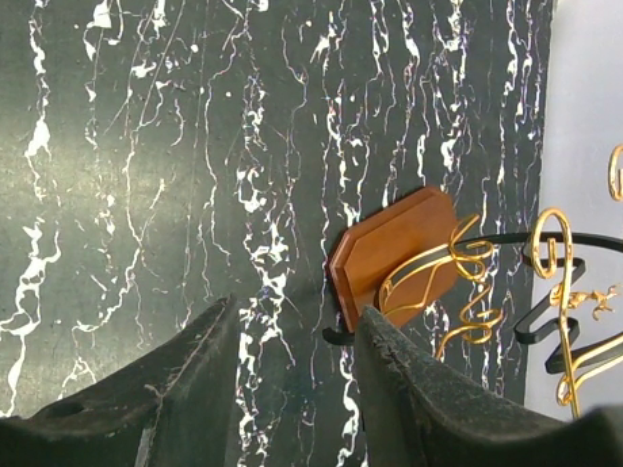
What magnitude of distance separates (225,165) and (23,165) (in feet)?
0.550

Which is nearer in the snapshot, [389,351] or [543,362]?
[389,351]

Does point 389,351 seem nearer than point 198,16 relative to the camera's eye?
Yes

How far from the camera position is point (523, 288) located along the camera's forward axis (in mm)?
814

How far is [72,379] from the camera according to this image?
40.5 cm

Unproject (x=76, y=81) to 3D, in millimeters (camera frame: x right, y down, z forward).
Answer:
(-179, -116, 402)

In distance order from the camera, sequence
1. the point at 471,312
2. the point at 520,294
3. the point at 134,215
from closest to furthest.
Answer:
the point at 134,215
the point at 471,312
the point at 520,294

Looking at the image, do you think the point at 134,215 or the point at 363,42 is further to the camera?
the point at 363,42

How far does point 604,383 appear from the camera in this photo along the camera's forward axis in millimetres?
772

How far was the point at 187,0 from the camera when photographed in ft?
1.503

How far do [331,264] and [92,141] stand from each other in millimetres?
263

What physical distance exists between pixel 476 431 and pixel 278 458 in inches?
20.28

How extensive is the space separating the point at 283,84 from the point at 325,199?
4.87 inches

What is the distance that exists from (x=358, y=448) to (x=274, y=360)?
17.0 cm

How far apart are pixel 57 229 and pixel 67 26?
15.3cm

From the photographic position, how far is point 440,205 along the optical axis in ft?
2.157

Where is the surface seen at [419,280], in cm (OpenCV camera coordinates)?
(12.8, 5.7, 63.3)

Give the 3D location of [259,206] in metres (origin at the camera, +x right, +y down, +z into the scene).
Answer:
(-0.050, -0.026, 0.509)

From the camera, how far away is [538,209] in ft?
2.746

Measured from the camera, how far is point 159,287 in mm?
448

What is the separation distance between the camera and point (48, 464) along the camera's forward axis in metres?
0.045

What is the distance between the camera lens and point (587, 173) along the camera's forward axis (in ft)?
2.707

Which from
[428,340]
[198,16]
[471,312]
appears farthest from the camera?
[471,312]
